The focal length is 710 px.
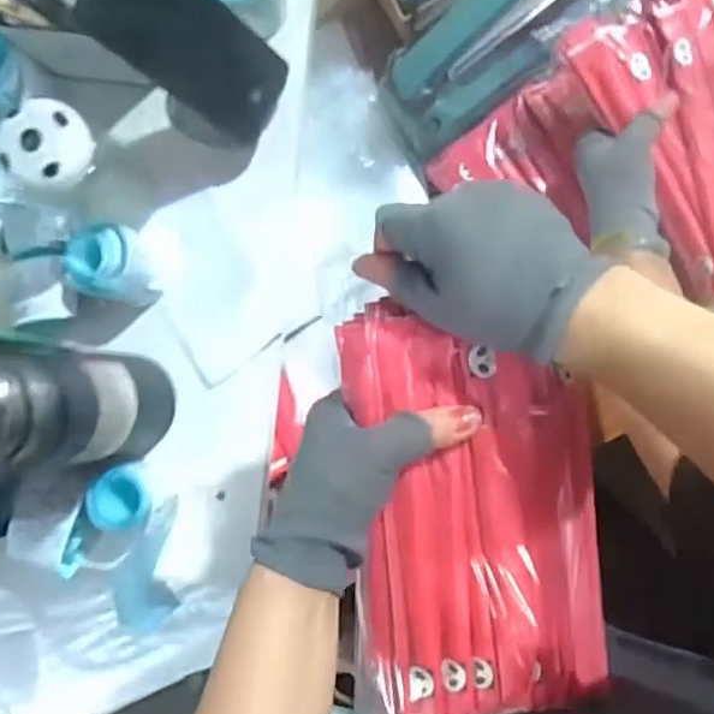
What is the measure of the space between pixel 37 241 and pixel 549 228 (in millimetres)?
455

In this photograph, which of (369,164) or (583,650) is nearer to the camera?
(583,650)

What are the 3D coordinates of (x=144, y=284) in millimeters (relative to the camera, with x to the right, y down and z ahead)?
(-180, -61, 615)

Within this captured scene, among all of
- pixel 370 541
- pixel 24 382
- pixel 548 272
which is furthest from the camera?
pixel 24 382

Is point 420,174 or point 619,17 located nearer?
point 619,17

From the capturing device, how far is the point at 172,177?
634mm

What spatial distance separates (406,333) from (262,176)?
28.8 cm

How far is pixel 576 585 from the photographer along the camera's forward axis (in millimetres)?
387

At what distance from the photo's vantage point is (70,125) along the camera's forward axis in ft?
1.648

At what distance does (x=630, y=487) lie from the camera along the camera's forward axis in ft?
1.944

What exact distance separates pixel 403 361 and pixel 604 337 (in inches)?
4.35

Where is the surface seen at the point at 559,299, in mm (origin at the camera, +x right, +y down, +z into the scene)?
(92, -26, 318)

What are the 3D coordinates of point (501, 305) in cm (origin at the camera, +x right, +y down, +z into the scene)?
(6.7, -2.4, 32.7)

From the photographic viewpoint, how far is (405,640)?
39.7 cm

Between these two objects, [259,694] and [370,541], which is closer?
[259,694]

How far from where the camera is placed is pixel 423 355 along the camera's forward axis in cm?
37.6

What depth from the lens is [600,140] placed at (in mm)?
573

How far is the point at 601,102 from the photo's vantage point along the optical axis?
0.573 meters

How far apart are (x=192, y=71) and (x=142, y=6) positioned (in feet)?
0.190

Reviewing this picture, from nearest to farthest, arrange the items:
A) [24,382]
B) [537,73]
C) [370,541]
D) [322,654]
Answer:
1. [322,654]
2. [370,541]
3. [24,382]
4. [537,73]

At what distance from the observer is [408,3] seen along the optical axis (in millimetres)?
654

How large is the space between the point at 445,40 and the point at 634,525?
43.5 centimetres

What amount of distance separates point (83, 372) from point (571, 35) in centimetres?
45.1
